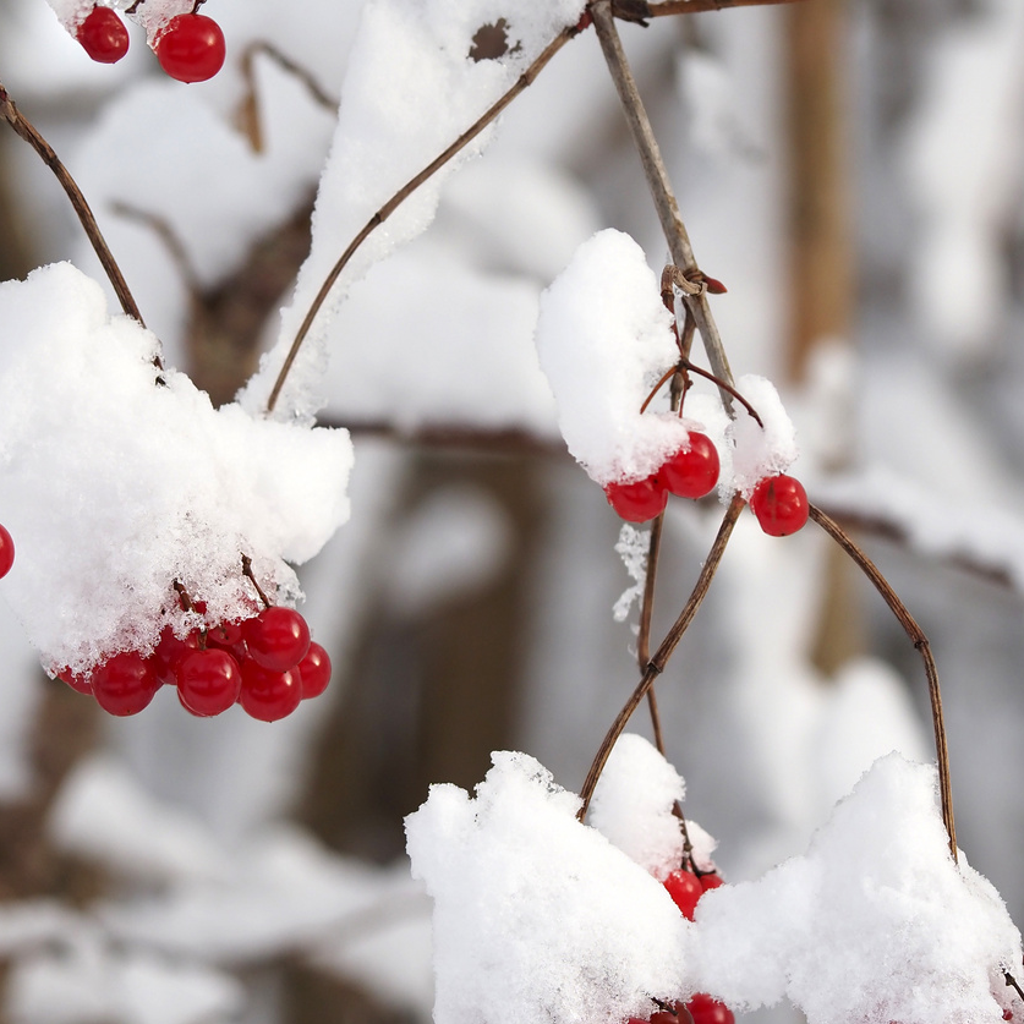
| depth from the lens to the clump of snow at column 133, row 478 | 0.240 m |
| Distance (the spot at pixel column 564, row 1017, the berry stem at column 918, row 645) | 0.070 m |
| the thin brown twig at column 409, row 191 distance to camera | 0.241 m |
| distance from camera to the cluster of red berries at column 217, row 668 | 0.256 m |
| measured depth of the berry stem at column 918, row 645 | 0.244 m |
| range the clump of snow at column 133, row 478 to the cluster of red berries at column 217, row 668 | 0.032 m |
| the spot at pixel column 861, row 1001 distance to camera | 0.248 m |
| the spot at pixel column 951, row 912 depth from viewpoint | 0.242 m |
